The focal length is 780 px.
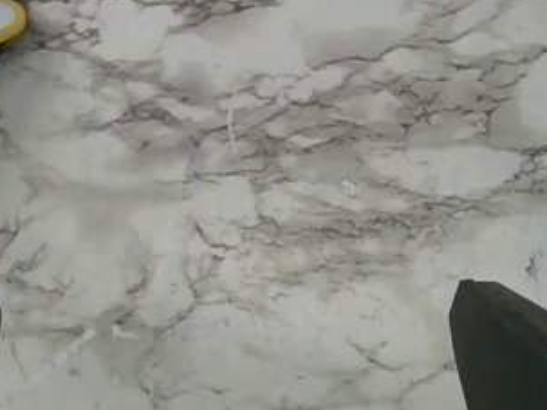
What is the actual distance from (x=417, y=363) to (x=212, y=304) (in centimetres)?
11.7

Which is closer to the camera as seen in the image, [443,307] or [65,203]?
[443,307]

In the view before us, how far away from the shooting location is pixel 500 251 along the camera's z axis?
0.374 meters

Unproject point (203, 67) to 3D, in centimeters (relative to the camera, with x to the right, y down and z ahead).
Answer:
(-4.1, -8.0, 45.7)

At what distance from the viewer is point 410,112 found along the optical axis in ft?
1.322

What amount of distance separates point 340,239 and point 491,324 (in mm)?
281

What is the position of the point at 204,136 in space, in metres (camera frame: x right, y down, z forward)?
(-0.040, -0.039, 0.449)

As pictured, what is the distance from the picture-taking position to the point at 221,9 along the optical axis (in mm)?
458

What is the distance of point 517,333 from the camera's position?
0.115 metres

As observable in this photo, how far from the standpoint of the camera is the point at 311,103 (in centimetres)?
42.6

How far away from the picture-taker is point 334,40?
0.426m

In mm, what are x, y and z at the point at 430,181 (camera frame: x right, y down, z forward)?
(78, -12, 393)

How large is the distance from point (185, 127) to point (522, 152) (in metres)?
0.189

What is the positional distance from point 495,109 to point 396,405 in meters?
0.153

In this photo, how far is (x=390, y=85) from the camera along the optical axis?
0.409 m

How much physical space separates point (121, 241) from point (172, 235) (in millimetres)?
35

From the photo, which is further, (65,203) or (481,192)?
(65,203)

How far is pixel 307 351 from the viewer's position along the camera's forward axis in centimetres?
40.4

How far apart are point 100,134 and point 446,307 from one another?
234mm

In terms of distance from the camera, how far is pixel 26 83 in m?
0.510

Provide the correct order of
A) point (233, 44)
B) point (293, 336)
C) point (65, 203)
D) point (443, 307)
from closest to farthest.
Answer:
point (443, 307)
point (293, 336)
point (233, 44)
point (65, 203)

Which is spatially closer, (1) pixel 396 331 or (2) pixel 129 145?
(1) pixel 396 331

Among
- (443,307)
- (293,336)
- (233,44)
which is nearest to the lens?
(443,307)
